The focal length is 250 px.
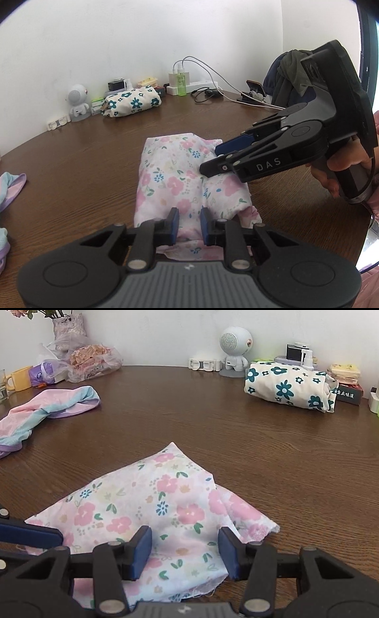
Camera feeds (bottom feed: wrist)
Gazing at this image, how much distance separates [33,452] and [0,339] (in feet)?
6.180

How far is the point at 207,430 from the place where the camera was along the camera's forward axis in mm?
340

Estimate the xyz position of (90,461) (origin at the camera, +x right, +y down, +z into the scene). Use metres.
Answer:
(-0.122, -0.004, 0.291)

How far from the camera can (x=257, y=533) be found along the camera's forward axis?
152mm

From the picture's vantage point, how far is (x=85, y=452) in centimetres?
31.1

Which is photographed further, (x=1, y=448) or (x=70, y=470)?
(x=1, y=448)

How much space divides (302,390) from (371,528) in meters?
0.264

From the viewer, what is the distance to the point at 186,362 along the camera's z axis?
2.381ft

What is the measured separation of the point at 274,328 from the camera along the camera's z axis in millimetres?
545

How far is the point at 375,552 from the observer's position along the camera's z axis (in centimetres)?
15.5

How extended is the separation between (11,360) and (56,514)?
6.218 feet

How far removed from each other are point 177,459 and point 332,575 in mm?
130

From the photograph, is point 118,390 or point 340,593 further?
point 118,390

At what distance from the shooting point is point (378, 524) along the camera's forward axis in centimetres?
17.8

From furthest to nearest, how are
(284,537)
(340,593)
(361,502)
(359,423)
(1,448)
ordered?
(359,423) → (1,448) → (361,502) → (284,537) → (340,593)

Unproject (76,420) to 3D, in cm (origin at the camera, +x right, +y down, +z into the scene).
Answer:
(-20.5, -8.1, 41.4)

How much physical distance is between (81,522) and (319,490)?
219mm

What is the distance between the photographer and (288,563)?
3.34 inches

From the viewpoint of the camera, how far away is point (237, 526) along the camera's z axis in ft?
0.506

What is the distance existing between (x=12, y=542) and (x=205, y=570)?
0.135 metres

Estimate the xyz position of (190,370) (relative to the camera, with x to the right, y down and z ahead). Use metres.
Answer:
(0.003, -0.265, 0.672)

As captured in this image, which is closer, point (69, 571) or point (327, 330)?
point (69, 571)

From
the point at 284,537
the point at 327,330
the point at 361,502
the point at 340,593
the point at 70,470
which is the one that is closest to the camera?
the point at 340,593
